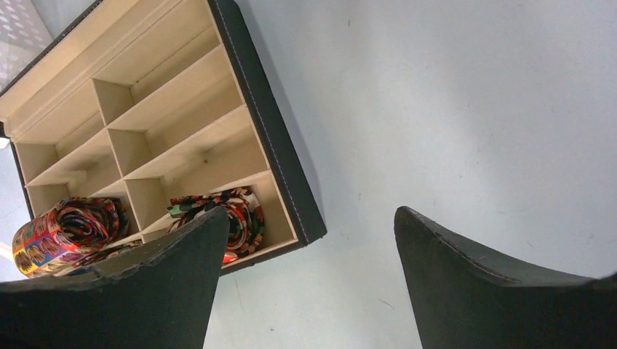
Measured from the camera, the dark red coil at (x=240, y=213) is 280mm away.
From the look of it, the point at (x=441, y=216) is 244mm from the camera.
The box at (x=273, y=138) sits 258mm from the camera.
In camera coordinates, the orange coil at (x=65, y=229) has a depth of 294mm.
